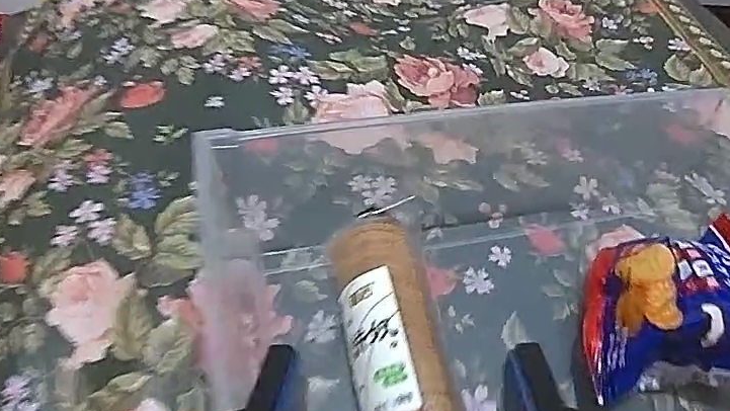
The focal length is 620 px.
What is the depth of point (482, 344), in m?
0.26
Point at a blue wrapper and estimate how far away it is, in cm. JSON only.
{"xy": [702, 301], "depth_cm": 22.0}
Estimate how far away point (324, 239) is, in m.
0.29
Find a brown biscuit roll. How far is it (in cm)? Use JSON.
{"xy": [409, 406], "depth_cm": 19.9}
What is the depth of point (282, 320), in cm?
25.9
